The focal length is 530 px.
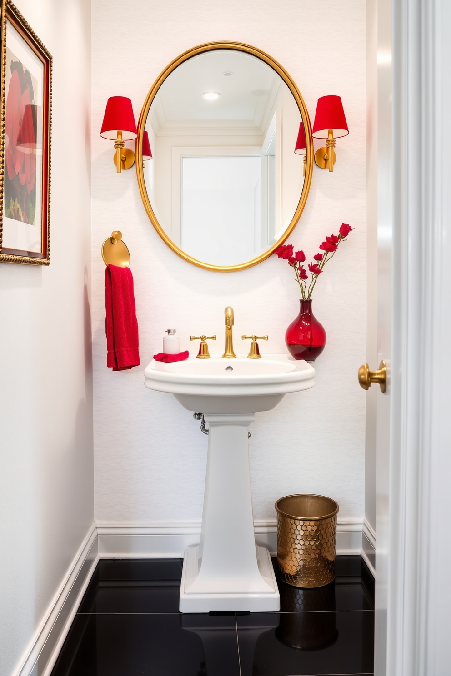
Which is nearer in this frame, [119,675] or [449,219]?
[449,219]

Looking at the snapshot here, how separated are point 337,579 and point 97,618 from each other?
89 centimetres

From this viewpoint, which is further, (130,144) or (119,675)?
(130,144)

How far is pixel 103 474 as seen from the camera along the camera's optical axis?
216cm

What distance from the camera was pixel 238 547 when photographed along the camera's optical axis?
5.96 feet

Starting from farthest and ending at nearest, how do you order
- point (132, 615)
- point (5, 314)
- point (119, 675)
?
1. point (132, 615)
2. point (119, 675)
3. point (5, 314)

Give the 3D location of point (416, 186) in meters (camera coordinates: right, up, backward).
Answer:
(0.25, 0.20, -0.70)

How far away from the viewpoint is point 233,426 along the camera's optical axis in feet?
5.90

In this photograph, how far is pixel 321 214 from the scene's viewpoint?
83.5 inches

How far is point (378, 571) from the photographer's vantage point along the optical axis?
898 mm

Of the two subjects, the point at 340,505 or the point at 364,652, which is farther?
the point at 340,505

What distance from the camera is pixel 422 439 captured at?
707 millimetres

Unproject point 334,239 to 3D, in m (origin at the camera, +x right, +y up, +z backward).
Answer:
(0.41, 0.38, -2.01)

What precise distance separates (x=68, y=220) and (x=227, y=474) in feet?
3.32

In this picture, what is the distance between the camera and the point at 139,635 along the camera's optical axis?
165 cm

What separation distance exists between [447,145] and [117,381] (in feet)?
5.54

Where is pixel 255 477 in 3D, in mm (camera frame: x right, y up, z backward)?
(122, -573, -2164)

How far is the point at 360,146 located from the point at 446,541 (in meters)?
1.77

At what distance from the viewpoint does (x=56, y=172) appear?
1618mm

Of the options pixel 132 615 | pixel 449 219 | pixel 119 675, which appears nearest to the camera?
pixel 449 219

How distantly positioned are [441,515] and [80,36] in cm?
195

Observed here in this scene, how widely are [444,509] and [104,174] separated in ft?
5.96

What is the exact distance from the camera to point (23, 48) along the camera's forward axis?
124cm
